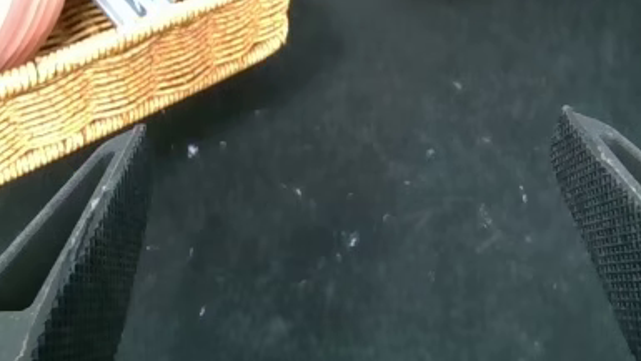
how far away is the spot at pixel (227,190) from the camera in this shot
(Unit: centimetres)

around 25.8 centimetres

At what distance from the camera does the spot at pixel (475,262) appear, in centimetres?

around 26.8 centimetres

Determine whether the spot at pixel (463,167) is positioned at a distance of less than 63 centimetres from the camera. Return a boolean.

true

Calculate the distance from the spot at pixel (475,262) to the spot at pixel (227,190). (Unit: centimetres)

around 12.6 centimetres

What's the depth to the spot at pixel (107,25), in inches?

around 10.7 inches

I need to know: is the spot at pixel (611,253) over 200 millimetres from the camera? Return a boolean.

false

